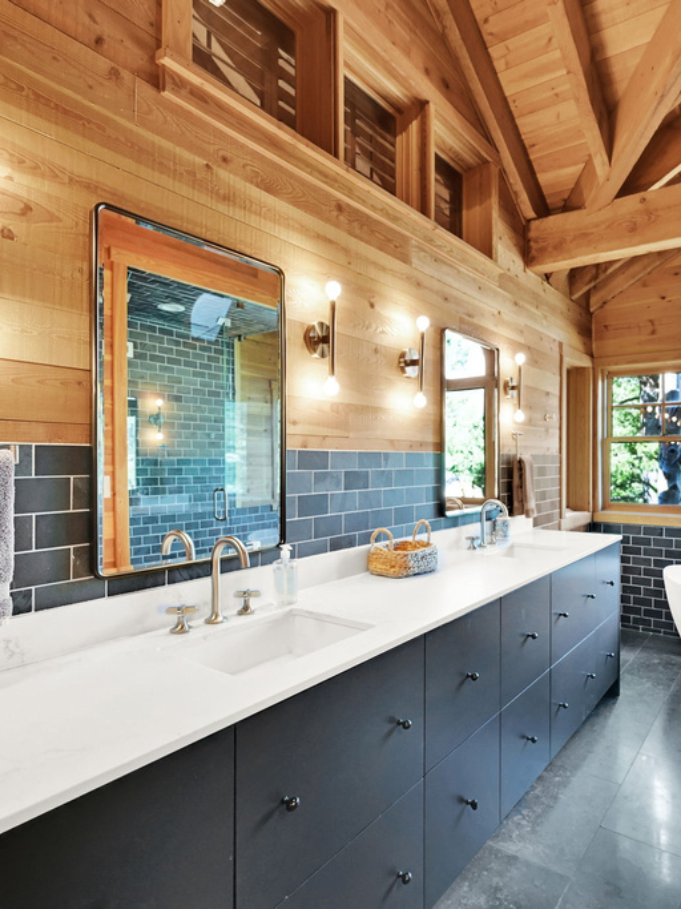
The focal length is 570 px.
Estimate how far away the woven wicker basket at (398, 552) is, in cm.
220.7
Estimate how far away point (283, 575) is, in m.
1.739
